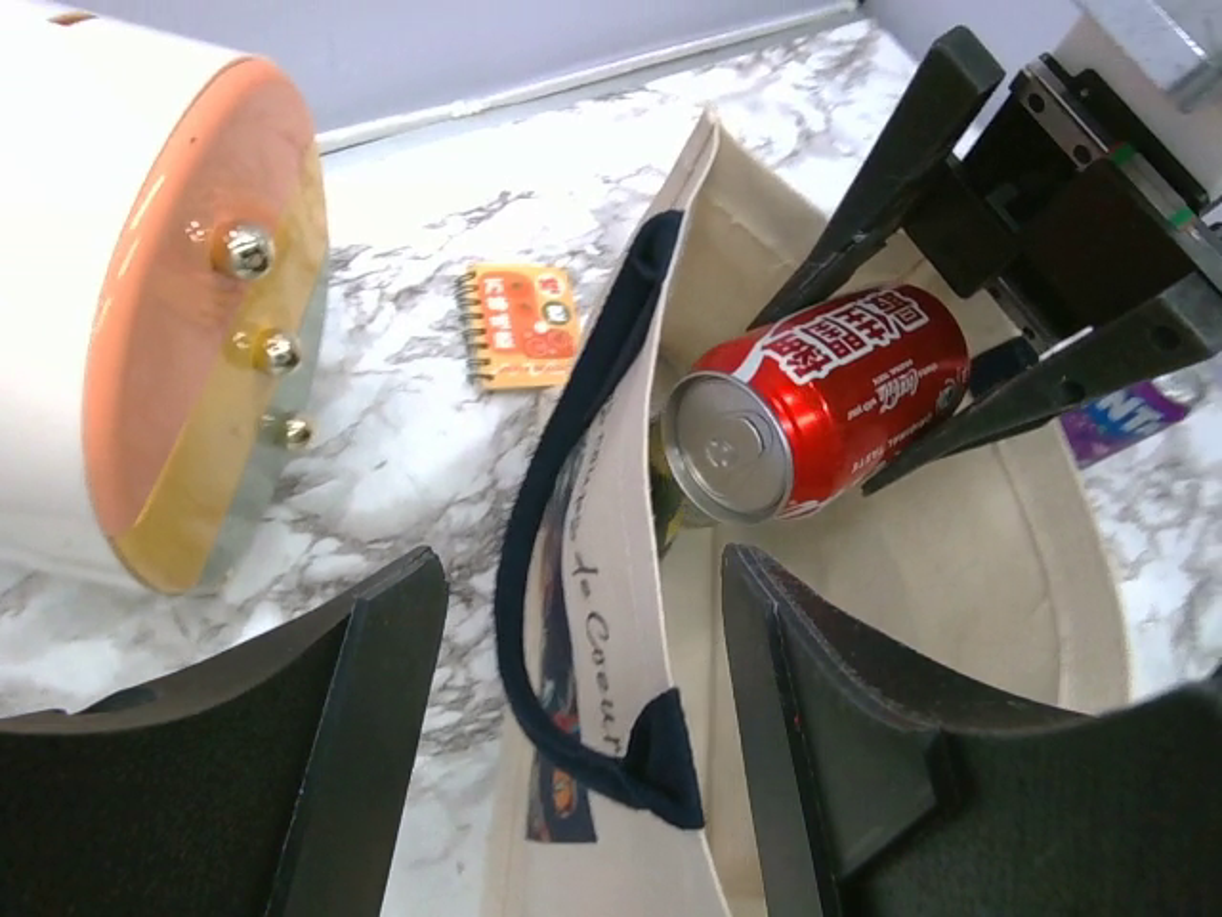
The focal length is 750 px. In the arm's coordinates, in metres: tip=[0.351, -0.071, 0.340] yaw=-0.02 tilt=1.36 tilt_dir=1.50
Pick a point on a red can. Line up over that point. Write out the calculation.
Red can: at (795, 409)
Going straight down, the gripper lands at: (461, 755)
Error right in the picture ≈ 0.071 m
Error up in the picture ≈ 0.065 m
Picture right, in the arm's axes = (cos(yaw), sin(yaw)) = (cos(-0.02), sin(-0.02)) = (1.000, -0.020)
Picture up, in the arm's axes = (-sin(yaw), cos(yaw)) = (0.020, 1.000)
Move = error right × picture right + error up × picture up = 0.071 × (1.000, -0.020) + 0.065 × (0.020, 1.000) = (0.072, 0.064) m
Target = tip + move = (0.351, -0.071) + (0.072, 0.064) = (0.423, -0.007) m
Length of the move = √(0.072² + 0.064²) = 0.096 m
Lined up before moving (within 0.02 m)? 0.096 ≥ 0.02, so no
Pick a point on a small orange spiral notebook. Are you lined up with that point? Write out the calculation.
Small orange spiral notebook: at (520, 314)
Going straight down, the gripper lands at: (461, 755)
Error right in the picture ≈ 0.013 m
Error up in the picture ≈ 0.302 m
Picture right, in the arm's axes = (cos(yaw), sin(yaw)) = (cos(-0.02), sin(-0.02)) = (1.000, -0.020)
Picture up, in the arm's axes = (-sin(yaw), cos(yaw)) = (0.020, 1.000)
Move = error right × picture right + error up × picture up = 0.013 × (1.000, -0.020) + 0.302 × (0.020, 1.000) = (0.019, 0.302) m
Target = tip + move = (0.351, -0.071) + (0.019, 0.302) = (0.370, 0.231) m
Length of the move = √(0.019² + 0.302²) = 0.303 m
Lined up (within 0.02 m)? 0.303 ≥ 0.02, so no
